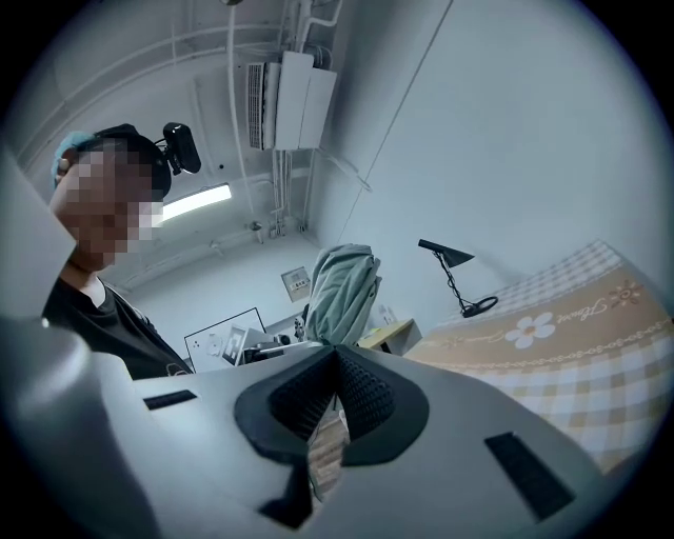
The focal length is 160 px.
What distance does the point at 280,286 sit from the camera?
2661 mm

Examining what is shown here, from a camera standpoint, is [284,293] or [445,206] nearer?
[445,206]

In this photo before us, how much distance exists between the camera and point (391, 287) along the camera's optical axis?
1708 millimetres

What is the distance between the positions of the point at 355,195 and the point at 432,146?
0.958 m

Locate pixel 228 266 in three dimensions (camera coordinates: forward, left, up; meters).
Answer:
(2.515, 1.930, 0.025)

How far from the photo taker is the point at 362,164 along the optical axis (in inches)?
54.19

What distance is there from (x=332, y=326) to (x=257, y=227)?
8.141 ft

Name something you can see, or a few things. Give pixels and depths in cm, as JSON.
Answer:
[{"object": "umbrella", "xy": [342, 291], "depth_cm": 16.7}]

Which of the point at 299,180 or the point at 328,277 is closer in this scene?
the point at 328,277

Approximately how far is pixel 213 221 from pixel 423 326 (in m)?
3.275

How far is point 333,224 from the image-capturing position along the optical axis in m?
2.312

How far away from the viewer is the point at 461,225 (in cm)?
85.1

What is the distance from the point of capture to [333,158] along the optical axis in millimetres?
1612

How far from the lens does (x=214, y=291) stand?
7.540 feet

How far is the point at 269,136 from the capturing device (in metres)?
1.239

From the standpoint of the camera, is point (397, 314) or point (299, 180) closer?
point (397, 314)

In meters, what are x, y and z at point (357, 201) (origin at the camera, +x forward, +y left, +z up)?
(1.668, -0.234, 0.737)

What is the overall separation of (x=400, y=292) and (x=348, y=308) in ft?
5.254
